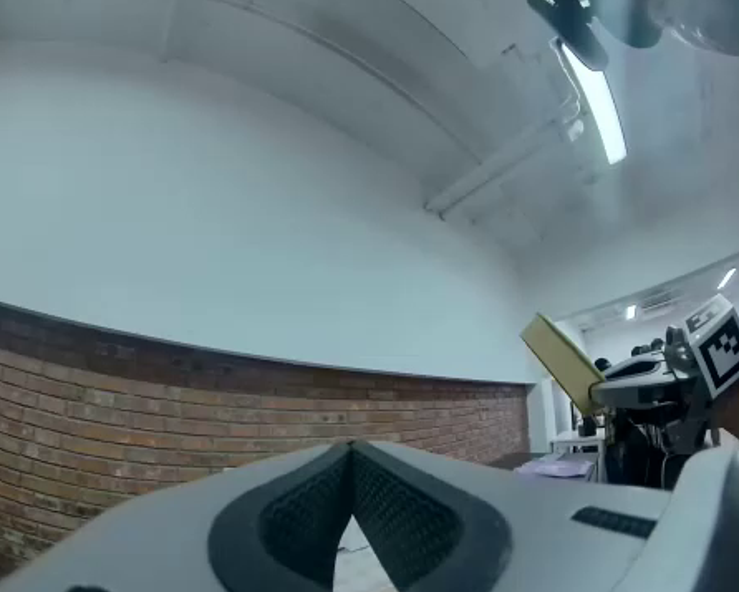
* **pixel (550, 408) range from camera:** 2591mm
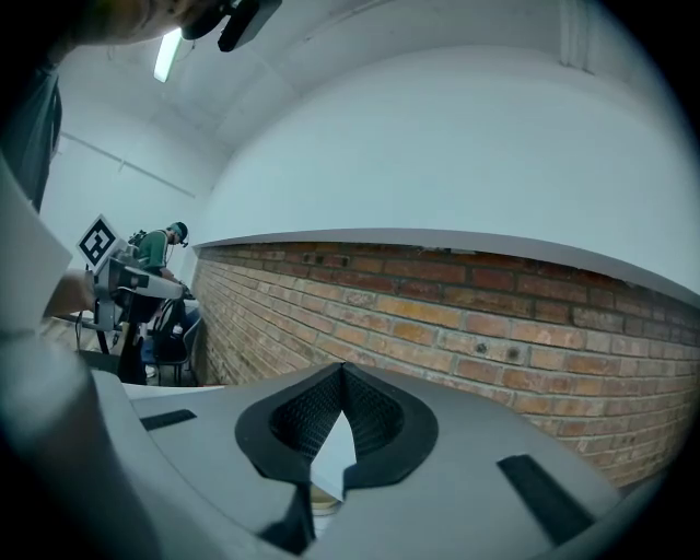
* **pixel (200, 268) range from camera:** 1642mm
